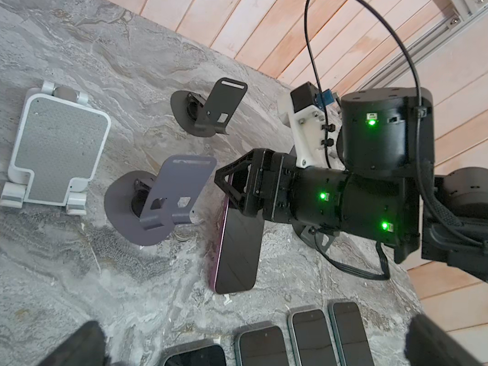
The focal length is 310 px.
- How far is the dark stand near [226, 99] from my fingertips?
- 37.4 cm
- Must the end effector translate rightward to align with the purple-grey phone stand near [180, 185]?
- no
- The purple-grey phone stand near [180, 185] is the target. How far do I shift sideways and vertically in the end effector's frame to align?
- left: 6.9 cm, down: 6.9 cm
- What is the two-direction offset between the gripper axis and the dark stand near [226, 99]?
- left: 3.5 cm, down: 3.8 cm
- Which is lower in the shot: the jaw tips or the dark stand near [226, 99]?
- the jaw tips
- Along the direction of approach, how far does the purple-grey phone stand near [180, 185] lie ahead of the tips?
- 20.0 cm
